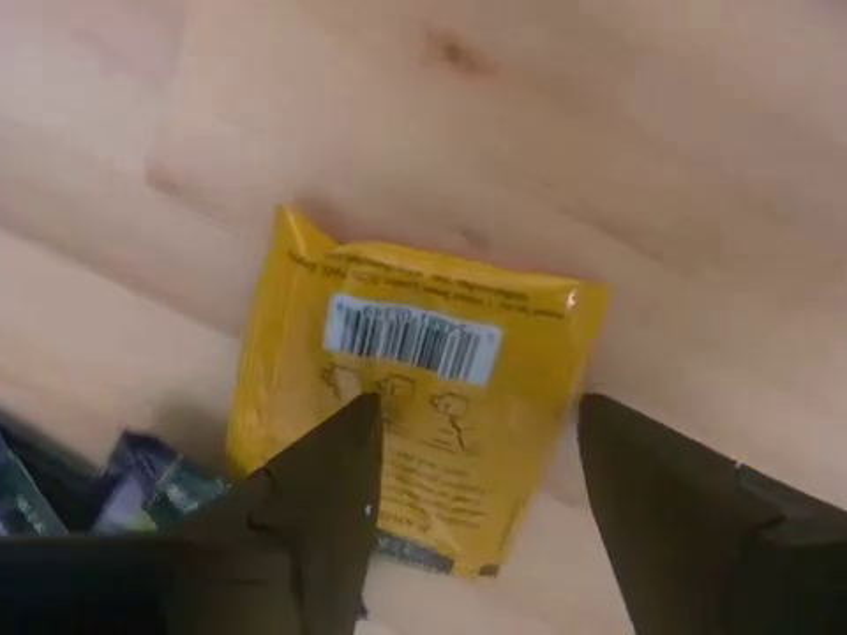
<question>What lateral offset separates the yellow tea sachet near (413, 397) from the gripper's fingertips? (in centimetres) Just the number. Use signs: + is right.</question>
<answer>-1.4</answer>
